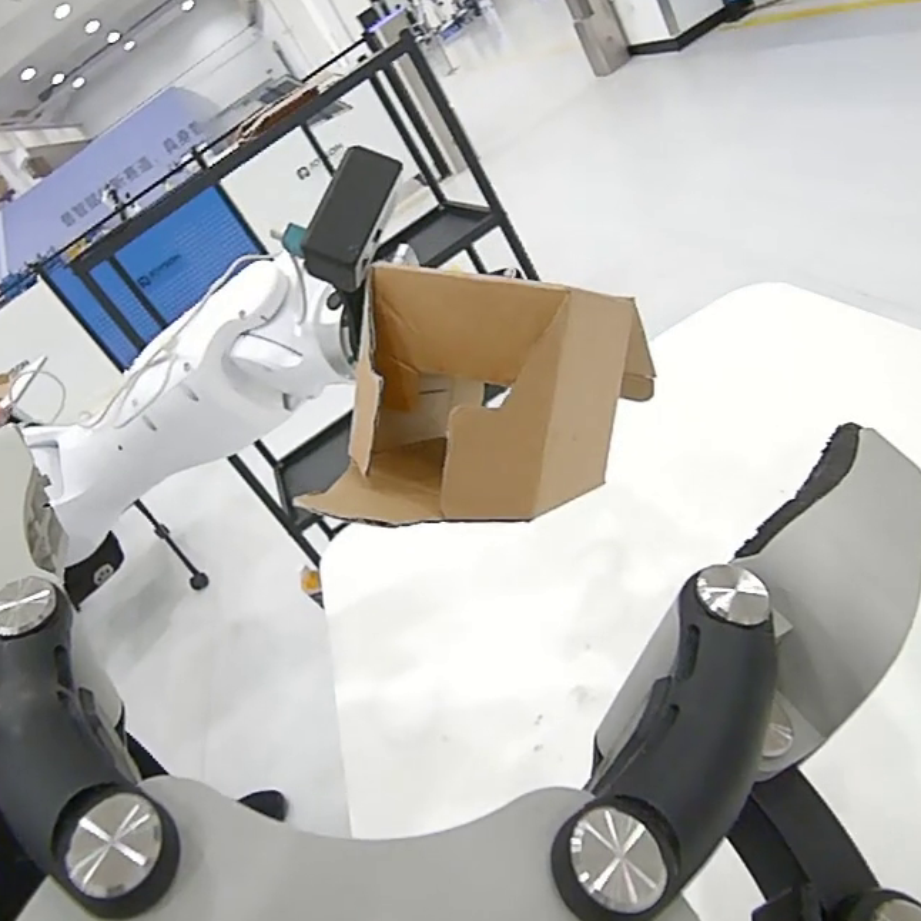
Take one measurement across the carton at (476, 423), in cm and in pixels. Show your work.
Physical span ≈ 8.7 cm
Opposite edges: (465, 521), (495, 277)
Apparent span = √((495 - 465)² + (521 - 277)²) = 246 px
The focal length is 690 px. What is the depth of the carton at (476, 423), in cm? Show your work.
Distance from the camera = focal length × physical span / apparent span = 690 × 8.7 / 246 = 24.4 cm
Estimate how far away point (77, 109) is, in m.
5.751
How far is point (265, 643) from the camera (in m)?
1.889
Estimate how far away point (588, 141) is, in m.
3.905
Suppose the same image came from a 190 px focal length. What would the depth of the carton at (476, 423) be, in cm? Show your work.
Distance from the camera = focal length × physical span / apparent span = 190 × 8.7 / 246 = 6.7 cm
